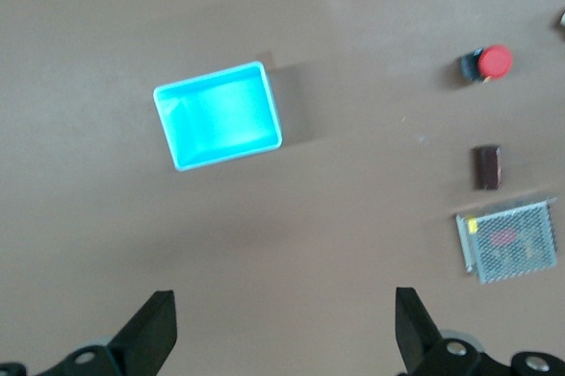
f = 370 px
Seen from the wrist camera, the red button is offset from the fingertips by 9.0 in right.
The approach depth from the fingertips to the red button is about 11.5 in.
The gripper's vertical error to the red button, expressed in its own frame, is 5.8 in up.
